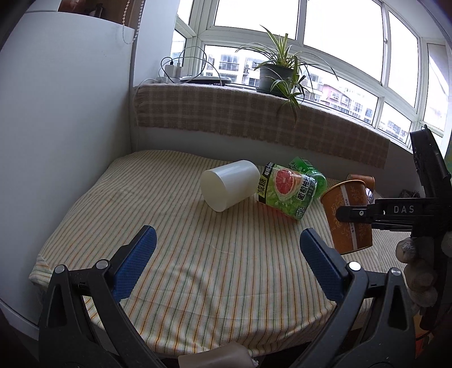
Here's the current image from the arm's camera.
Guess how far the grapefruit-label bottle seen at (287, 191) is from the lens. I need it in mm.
268 mm
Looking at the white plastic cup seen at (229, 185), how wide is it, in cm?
6.7 cm
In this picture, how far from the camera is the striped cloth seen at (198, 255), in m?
0.216 m
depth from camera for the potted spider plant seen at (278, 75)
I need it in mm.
474 mm
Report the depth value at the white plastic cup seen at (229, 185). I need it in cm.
26.5 cm
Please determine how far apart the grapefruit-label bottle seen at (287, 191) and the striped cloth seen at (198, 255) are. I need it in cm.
16.7 cm
